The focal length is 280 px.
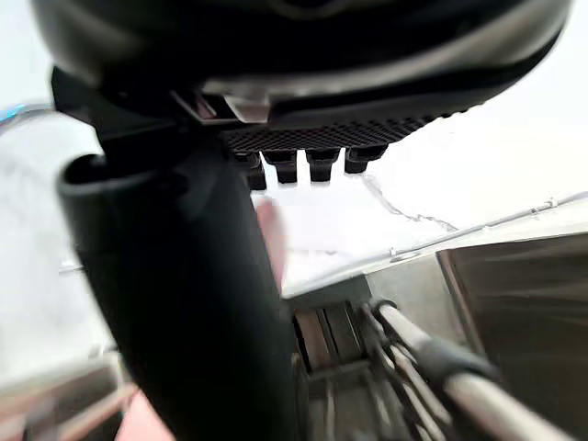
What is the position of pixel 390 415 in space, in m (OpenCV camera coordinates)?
(0.043, 0.091, 0.131)

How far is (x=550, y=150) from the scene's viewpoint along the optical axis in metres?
0.393

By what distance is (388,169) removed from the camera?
16.42 inches

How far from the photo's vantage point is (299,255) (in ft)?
1.359

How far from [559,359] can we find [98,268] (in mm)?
211

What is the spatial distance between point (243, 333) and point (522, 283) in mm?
138

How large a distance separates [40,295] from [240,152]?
0.580 meters

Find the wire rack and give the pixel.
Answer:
(440, 368)

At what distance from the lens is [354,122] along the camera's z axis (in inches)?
2.45

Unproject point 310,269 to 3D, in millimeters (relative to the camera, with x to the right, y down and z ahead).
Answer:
(16, 68, 409)

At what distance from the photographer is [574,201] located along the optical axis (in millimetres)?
378

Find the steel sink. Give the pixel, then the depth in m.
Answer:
(525, 293), 0.128 m

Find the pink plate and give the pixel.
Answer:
(273, 241)

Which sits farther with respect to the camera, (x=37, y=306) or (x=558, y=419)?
(x=37, y=306)

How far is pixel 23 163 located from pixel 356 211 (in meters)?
0.606

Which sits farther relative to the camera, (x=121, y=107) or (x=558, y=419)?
(x=558, y=419)

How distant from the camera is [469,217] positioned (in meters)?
0.393

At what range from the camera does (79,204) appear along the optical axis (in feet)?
0.147

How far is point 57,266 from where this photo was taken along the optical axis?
46.2 centimetres

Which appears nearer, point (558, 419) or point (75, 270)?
point (558, 419)

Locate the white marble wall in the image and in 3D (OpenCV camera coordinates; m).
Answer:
(458,175), at (0.232, -0.071, 0.403)
